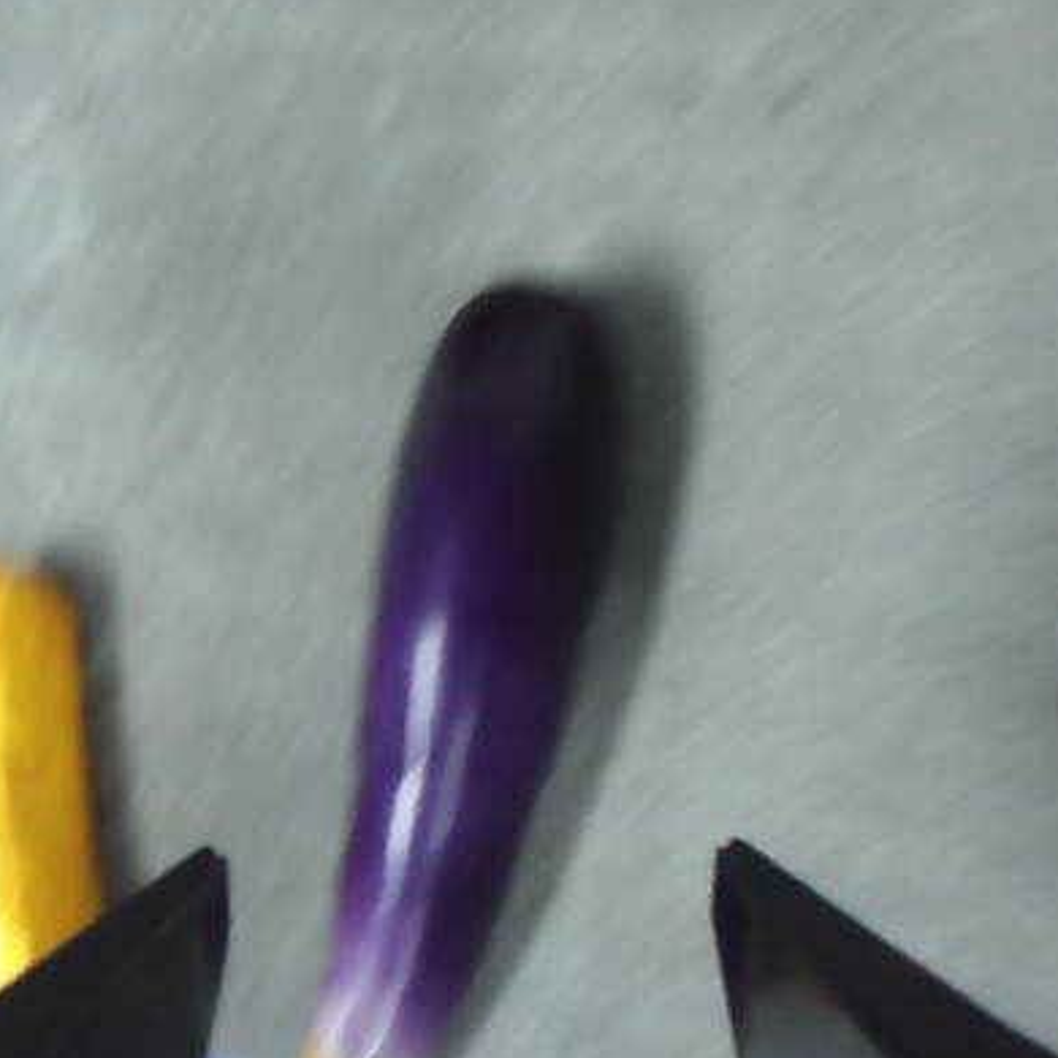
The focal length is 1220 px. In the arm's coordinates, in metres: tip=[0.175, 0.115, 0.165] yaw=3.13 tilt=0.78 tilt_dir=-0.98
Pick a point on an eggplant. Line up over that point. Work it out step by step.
Eggplant: pixel (505, 492)
Where the gripper would land: (820, 894)
Offset right in the picture ≈ -0.048 m
Offset up in the picture ≈ 0.079 m
Picture right, in the arm's axes = (cos(yaw), sin(yaw)) = (cos(3.13), sin(3.13)) = (-1.000, 0.012)
Picture up, in the arm's axes = (-sin(yaw), cos(yaw)) = (-0.012, -1.000)
Move = offset right · picture right + offset up · picture up = -0.048 · (-1.000, 0.012) + 0.079 · (-0.012, -1.000) = (0.047, -0.080) m
Target = tip + move = (0.175, 0.115) + (0.047, -0.080) = (0.222, 0.035) m
Distance to move = √(0.047² + (-0.080)²) = 0.093 m
Lined up before moving (within 0.02 m)? 0.093 ≥ 0.02, so no
